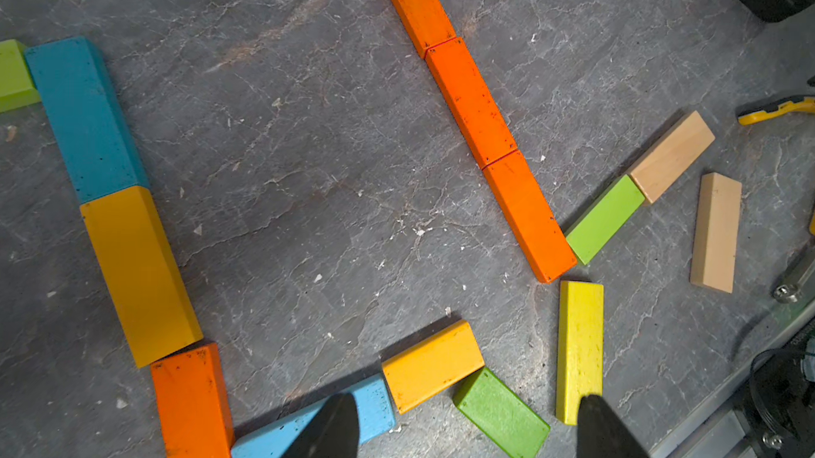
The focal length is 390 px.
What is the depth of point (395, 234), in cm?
26.8
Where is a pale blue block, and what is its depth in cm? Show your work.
Pixel: (66, 65)
Edges: (57, 41), (114, 192)
Size in pixels = sqrt((114 - 57)^2 + (192 - 41)^2) = 161 px
True size: about 8.9 cm
Distance = focal length * true size / size in pixels = 390 * 8.9 / 161 = 21.6 cm
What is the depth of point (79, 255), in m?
0.222
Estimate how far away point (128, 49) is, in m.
0.245
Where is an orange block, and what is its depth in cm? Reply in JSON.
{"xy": [195, 414], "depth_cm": 21.2}
